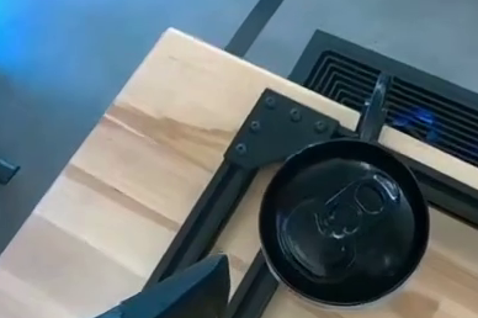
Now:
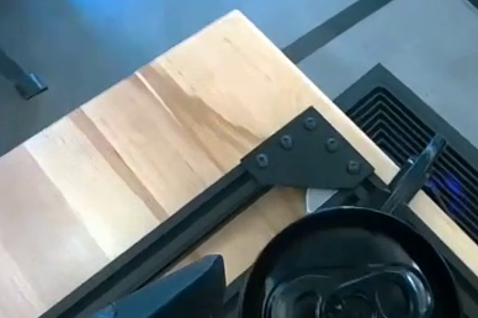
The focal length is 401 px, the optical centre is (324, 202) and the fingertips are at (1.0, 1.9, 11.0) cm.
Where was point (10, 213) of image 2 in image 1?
[48, 272]
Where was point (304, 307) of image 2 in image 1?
[309, 228]
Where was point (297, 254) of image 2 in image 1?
[290, 191]
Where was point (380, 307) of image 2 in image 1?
[362, 206]
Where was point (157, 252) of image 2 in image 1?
[183, 256]
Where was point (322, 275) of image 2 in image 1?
[312, 199]
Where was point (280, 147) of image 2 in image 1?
[252, 132]
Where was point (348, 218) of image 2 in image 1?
[318, 155]
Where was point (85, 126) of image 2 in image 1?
[80, 176]
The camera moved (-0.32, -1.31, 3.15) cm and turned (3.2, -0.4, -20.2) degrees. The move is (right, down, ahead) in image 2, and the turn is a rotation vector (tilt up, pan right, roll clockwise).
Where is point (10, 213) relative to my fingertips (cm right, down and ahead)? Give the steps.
Same point in image 1: (48, 272)
Lens distortion: small
Without the rotation = (48, 272) rotated by (-3.2, 0.4, 20.2) degrees = (40, 195)
Shift in x = 40 - 10 = 30 px
Pixels from centre = 40 - 324 = -284 px
Depth = (focal length * move right - pixels from centre * move ahead) / shift = (401 * (-0.32) - (-284) * 3.15) / 30 = (-128.32 - (-894.6)) / 30 = 766.28 / 30 = 25.5 cm
Right of the camera: about -20.3 cm
Down from the camera: about 0.7 cm
From the fingertips = (right, down, depth) - fingertips = (-20.3, 0.7, 25.5) - (1.0, 1.9, 11.0) = (-21.3, -1.2, 14.5) cm
Would the fingertips close on that exact spot? no
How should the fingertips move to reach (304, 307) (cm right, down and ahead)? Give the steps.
Same point in image 1: (309, 228)
Lens distortion: small
Without the rotation = (309, 228) rotated by (-3.2, 0.4, 20.2) degrees = (300, 244)
Shift in y = 244 - 307 = -63 px
Pixels from centre = 244 - 202 = 42 px
Depth = (focal length * move down - pixels from centre * move ahead) / shift = (401 * (-1.31) - 42 * 3.15) / (-63) = (-525.31 - 132.3) / (-63) = -657.61 / (-63) = 10.4 cm
Right of the camera = (x - centre x) * depth / focal length = (304 - 324) * 10.4 / 401 = -0.5 cm
Down from the camera = (y - centre y) * depth / focal length = (307 - 202) * 10.4 / 401 = 2.7 cm
From the fingertips = (right, down, depth) - fingertips = (-0.5, 2.7, 10.4) - (1.0, 1.9, 11.0) = (-1.5, 0.8, -0.6) cm
Would the fingertips close on that exact spot? yes
